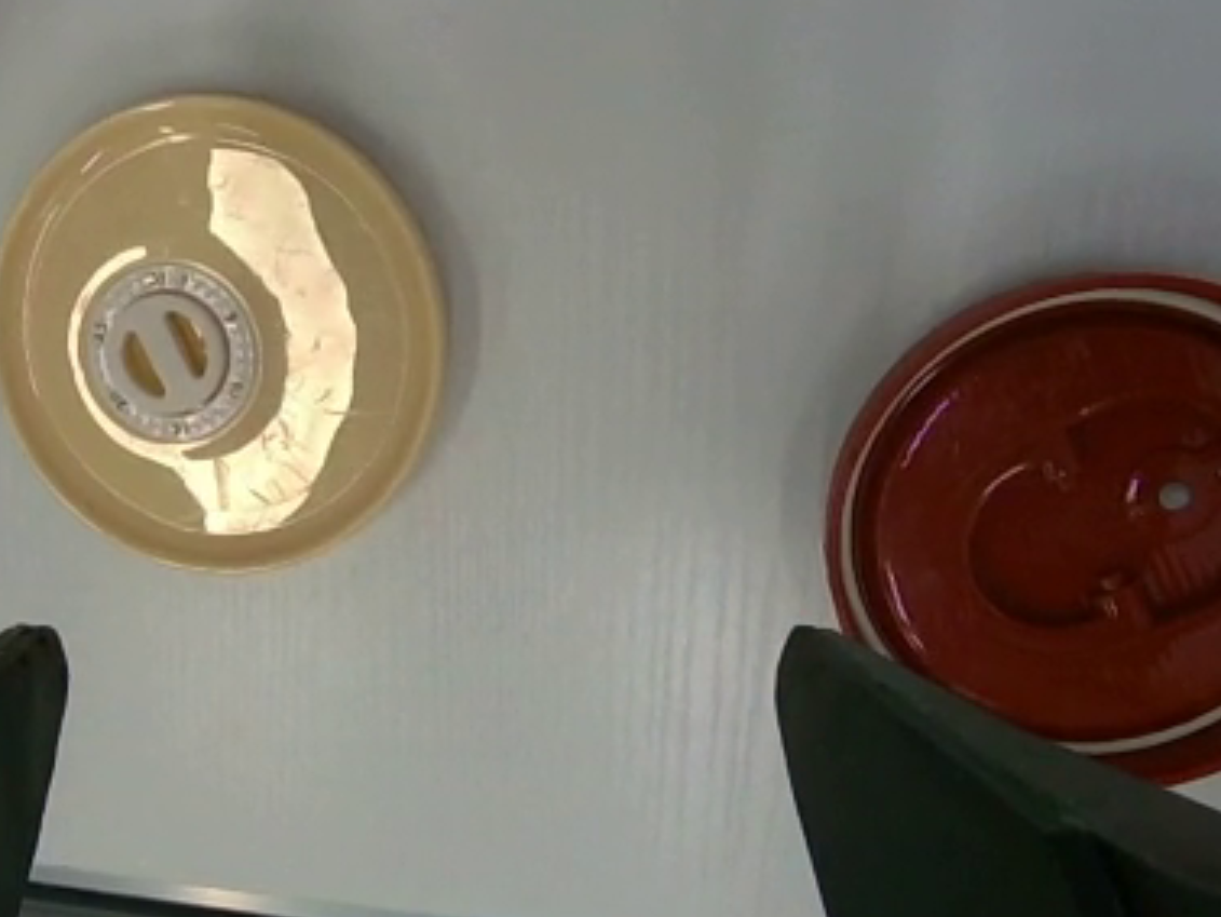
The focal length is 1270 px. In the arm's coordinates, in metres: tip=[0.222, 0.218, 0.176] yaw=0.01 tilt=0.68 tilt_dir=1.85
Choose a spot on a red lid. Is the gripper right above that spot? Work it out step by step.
Red lid: pixel (1118, 523)
Going straight down, the gripper lands at: (572, 431)
Error right in the picture: about 0.123 m
Error up in the picture: about -0.018 m
Picture right, in the arm's axes = (cos(yaw), sin(yaw)) = (cos(0.01), sin(0.01)) = (1.000, 0.010)
Picture up, in the arm's axes = (-sin(yaw), cos(yaw)) = (-0.010, 1.000)
Move = error right * picture right + error up * picture up = 0.123 * (1.000, 0.010) + (-0.018) * (-0.010, 1.000) = (0.123, -0.017) m
Goal = tip + move = (0.222, 0.218) + (0.123, -0.017) = (0.345, 0.201) m
Length of the move = sqrt(0.123^2 + (-0.017)^2) = 0.124 m
Lined up (within 0.02 m)? 0.124 >= 0.02, so no
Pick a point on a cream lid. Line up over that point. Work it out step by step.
Cream lid: pixel (218, 332)
Going straight down, the gripper lands at: (572, 431)
Error right in the picture: about -0.084 m
Error up in the picture: about 0.024 m
Picture right, in the arm's axes = (cos(yaw), sin(yaw)) = (cos(0.01), sin(0.01)) = (1.000, 0.010)
Picture up, in the arm's axes = (-sin(yaw), cos(yaw)) = (-0.010, 1.000)
Move = error right * picture right + error up * picture up = -0.084 * (1.000, 0.010) + 0.024 * (-0.010, 1.000) = (-0.084, 0.023) m
Goal = tip + move = (0.222, 0.218) + (-0.084, 0.023) = (0.138, 0.241) m
Length of the move = sqrt((-0.084)^2 + 0.023^2) = 0.087 m
Lined up before the move (within 0.02 m)? 0.087 >= 0.02, so no
